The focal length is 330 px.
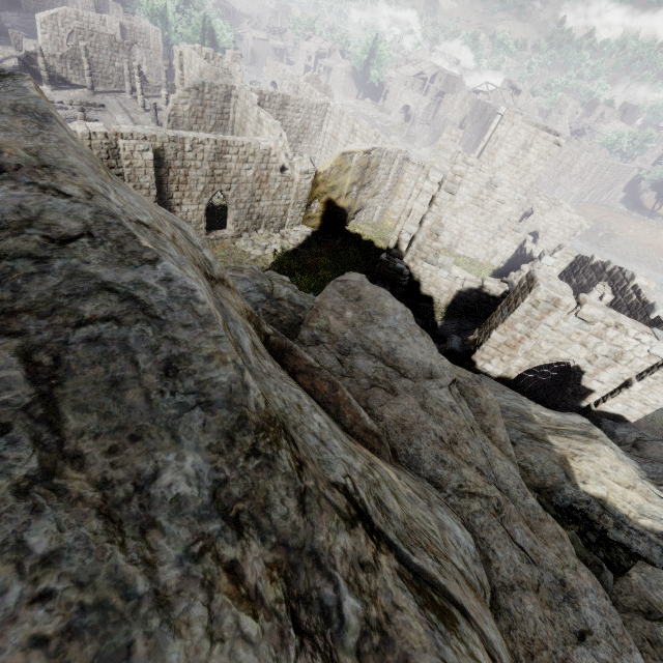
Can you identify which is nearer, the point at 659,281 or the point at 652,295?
the point at 652,295

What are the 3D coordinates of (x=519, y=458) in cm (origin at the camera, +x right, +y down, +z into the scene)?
(337, 227, 593)

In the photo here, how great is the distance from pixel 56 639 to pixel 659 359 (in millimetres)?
14651

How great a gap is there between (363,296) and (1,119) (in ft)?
14.3

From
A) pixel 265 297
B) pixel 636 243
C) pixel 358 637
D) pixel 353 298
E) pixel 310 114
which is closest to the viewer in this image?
pixel 358 637

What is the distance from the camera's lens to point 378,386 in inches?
158

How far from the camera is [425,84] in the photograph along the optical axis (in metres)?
75.2

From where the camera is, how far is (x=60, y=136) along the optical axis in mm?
2029

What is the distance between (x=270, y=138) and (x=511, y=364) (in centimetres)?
2165

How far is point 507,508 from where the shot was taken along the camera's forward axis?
10.9ft

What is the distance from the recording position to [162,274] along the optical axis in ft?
5.04

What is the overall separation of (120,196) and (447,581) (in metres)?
2.74

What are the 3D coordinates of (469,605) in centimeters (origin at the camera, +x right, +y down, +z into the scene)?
(68, 134, 162)

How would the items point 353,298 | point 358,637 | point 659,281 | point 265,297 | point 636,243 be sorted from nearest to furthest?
point 358,637, point 353,298, point 265,297, point 659,281, point 636,243

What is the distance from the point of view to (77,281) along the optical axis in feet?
4.67

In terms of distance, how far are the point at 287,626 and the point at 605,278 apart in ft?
64.0

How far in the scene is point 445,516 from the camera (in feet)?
8.85

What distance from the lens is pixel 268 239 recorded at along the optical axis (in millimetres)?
22906

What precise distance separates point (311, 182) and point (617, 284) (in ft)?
59.2

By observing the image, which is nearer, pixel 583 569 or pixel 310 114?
pixel 583 569

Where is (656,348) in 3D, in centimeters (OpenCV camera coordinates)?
(1008, 53, 1029)

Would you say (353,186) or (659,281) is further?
(659,281)

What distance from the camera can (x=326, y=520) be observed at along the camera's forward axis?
52.1 inches
